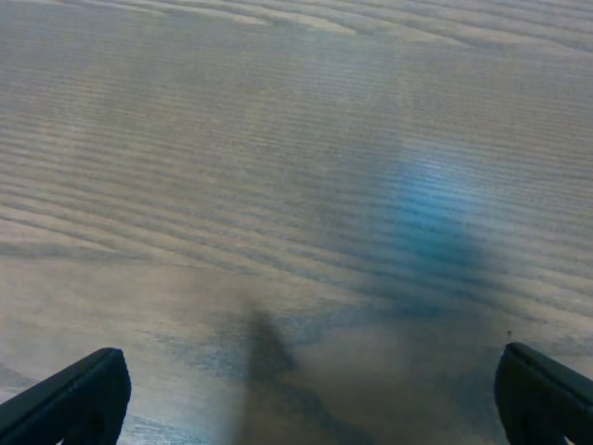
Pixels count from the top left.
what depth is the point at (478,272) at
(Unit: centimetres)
18.7 centimetres
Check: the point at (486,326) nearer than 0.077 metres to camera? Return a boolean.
False
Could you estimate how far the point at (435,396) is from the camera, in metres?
0.163 metres
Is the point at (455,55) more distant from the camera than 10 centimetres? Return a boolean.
True
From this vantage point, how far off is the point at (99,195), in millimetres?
216 millimetres
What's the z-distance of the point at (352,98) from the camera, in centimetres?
24.2 centimetres
